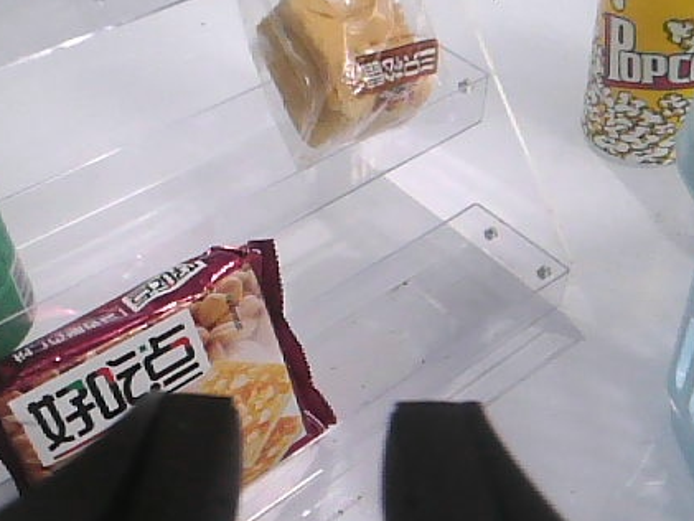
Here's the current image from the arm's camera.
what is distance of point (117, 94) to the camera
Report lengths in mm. 677
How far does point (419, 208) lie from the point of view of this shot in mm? 567
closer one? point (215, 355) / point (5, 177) point (215, 355)
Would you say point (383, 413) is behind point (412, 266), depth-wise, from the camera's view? no
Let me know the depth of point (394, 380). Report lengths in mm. 466
